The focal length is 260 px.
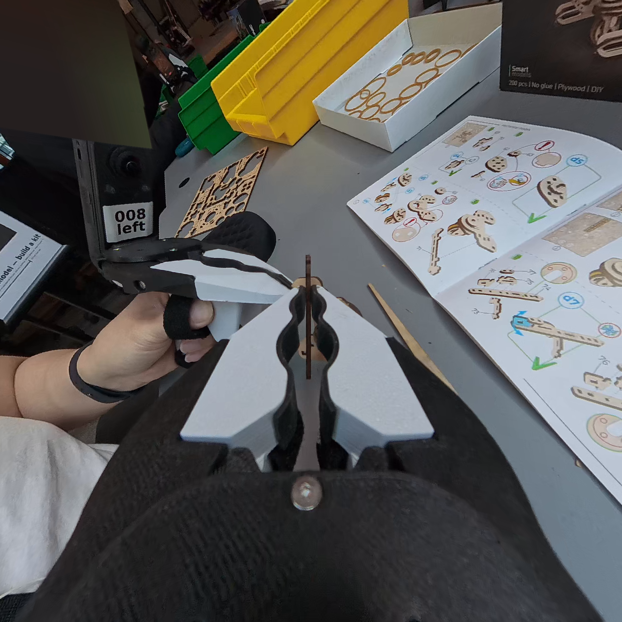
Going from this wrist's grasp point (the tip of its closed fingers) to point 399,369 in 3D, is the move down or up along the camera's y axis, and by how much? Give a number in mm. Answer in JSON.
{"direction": "down", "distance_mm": 32}

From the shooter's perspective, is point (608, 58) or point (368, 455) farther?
point (608, 58)

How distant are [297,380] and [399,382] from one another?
5.37 inches

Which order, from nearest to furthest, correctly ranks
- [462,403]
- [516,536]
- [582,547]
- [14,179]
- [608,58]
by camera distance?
[516,536], [462,403], [582,547], [608,58], [14,179]

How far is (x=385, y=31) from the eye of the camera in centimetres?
39.6

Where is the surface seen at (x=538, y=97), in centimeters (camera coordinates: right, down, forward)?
(19.8, -18.6, 22.7)

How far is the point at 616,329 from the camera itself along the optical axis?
0.13 metres

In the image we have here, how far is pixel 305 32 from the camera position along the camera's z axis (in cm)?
34.1

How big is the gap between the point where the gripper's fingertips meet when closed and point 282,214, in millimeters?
216

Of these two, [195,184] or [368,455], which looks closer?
[368,455]

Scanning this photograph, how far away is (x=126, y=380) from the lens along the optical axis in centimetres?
23.4

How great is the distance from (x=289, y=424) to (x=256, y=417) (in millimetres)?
13

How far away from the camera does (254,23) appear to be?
2.788 ft

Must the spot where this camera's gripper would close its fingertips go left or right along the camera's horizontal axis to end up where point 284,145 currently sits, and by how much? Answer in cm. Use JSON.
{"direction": "left", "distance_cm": 4.3}

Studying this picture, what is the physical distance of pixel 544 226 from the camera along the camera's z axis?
17.0 cm

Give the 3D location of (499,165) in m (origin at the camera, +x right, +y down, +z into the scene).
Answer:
(0.144, -0.111, 0.199)

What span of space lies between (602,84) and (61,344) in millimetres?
3098

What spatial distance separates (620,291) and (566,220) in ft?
0.19

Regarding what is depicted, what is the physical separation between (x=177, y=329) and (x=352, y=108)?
40.1cm

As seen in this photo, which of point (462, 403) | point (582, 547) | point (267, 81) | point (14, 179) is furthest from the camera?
point (14, 179)

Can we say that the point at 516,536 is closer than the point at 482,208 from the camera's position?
Yes

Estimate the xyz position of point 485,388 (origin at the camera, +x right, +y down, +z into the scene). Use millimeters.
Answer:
(97, 43, 145)

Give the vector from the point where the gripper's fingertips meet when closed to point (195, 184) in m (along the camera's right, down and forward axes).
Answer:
(-0.254, -0.267, 0.427)

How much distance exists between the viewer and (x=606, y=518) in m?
0.10

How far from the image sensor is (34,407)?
0.29m

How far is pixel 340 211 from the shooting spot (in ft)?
0.93
